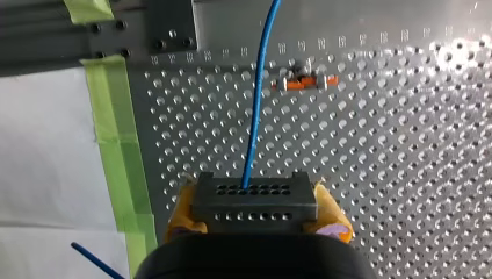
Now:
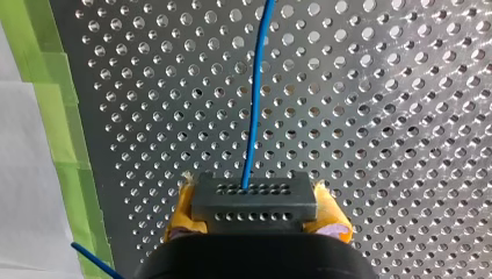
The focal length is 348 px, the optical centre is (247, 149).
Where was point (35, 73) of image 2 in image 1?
[128, 227]
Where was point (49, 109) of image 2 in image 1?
[134, 251]
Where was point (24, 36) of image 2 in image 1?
[125, 204]
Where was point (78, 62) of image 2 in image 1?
[161, 221]
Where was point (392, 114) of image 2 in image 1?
[385, 261]
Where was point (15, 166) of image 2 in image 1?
out of view
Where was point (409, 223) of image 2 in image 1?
out of view
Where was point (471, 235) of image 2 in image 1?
out of view
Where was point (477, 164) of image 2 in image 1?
out of view
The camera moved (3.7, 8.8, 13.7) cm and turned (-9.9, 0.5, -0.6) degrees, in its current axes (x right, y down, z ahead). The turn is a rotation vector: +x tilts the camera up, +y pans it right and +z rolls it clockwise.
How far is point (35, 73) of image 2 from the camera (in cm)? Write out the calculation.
Same point in image 1: (128, 227)
Lens distortion: small
Without the rotation = (128, 227) rotated by (9.9, -0.5, 0.6) degrees = (127, 165)
Shift in x = 127 - 35 = 92 px
Pixels from centre = 127 - 247 = -120 px
Depth = (focal length · move right - pixels from centre · move ahead) / shift = (348 · 3.7 - (-120) · 13.7) / 92 = (1287.6 - (-1644)) / 92 = 2931.6 / 92 = 31.9 cm
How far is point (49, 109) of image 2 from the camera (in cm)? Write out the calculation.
Same point in image 1: (134, 251)
Lens distortion: small
Without the rotation = (134, 251) rotated by (9.9, -0.5, 0.6) degrees = (134, 187)
Shift in x = 134 - 49 = 85 px
Pixels from centre = 134 - 247 = -113 px
Depth = (focal length · move right - pixels from centre · move ahead) / shift = (348 · 3.7 - (-113) · 13.7) / 85 = (1287.6 - (-1548.1)) / 85 = 2835.7 / 85 = 33.4 cm
